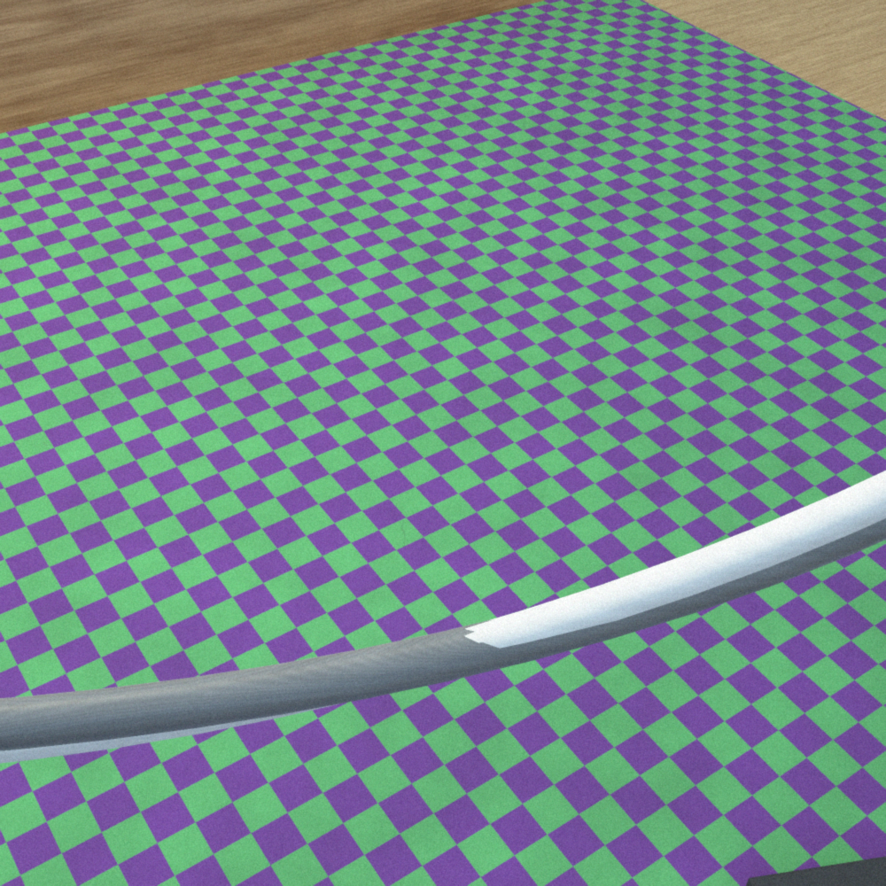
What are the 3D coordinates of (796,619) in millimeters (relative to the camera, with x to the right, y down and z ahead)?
(184, 92, 606)

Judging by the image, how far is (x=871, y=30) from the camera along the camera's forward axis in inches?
125.87

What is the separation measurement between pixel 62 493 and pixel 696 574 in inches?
18.36

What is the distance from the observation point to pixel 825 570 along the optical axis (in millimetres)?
633

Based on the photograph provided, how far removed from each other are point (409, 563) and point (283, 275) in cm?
29.1

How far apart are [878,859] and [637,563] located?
19.6 cm

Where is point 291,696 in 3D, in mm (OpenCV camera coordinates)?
(-37, 63, 289)

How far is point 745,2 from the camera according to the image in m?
3.33

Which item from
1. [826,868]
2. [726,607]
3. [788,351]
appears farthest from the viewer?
[788,351]

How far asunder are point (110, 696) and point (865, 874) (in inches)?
13.59

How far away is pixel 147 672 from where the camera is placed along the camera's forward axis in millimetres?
571

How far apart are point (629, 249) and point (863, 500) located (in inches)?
24.03

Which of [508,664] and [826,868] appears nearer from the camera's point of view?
[508,664]

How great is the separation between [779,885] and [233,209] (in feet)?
2.06

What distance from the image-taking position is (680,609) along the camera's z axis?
0.29m

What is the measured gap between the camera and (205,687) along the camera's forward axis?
0.29 m

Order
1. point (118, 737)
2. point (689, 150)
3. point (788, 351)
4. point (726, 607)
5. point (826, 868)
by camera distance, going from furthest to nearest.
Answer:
point (689, 150) → point (788, 351) → point (726, 607) → point (826, 868) → point (118, 737)

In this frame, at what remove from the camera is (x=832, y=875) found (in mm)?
484

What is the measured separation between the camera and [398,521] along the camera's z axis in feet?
2.14

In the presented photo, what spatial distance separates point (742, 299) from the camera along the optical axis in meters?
0.82

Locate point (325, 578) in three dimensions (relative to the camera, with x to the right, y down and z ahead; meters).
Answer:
(-0.062, 0.072, 0.619)

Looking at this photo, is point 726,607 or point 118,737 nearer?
point 118,737

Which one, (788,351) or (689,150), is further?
(689,150)
